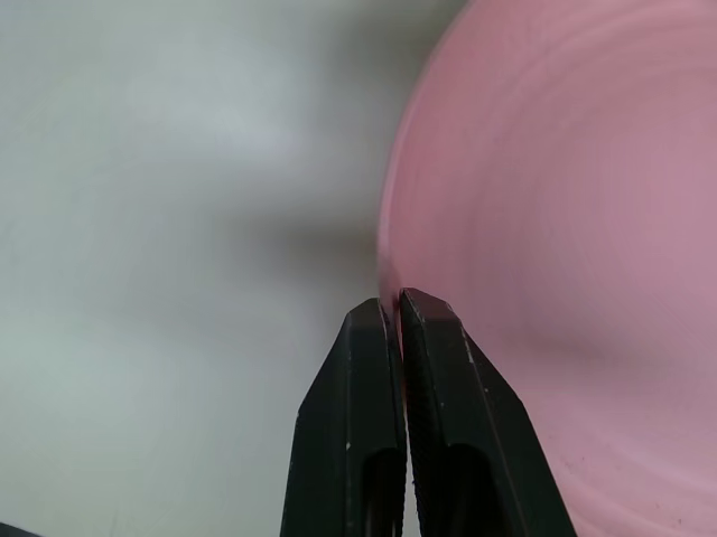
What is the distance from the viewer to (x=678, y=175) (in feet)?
0.406

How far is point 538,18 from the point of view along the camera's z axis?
0.118 m

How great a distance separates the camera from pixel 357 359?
7.1cm

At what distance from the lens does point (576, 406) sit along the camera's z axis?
0.404ft

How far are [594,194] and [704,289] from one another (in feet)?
0.134

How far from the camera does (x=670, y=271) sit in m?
0.122

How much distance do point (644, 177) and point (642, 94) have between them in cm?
2.5

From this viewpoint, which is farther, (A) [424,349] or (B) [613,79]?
(B) [613,79]

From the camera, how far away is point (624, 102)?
0.126 meters

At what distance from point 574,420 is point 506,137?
0.269 feet

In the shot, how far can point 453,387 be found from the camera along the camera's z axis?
0.066 m

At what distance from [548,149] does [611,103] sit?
24mm

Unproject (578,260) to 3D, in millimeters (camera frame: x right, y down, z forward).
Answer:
(63, -3, 121)

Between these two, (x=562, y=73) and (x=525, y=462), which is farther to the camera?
(x=562, y=73)

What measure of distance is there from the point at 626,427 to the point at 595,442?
11 mm

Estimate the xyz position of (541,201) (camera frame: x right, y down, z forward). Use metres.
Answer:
(0.053, -0.019, 0.122)

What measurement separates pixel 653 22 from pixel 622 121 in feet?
0.092

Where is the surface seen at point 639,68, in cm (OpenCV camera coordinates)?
(8.4, -5.8, 12.6)

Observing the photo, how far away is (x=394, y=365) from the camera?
73mm

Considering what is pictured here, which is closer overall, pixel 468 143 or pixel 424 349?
pixel 424 349

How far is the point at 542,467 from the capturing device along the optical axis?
60mm
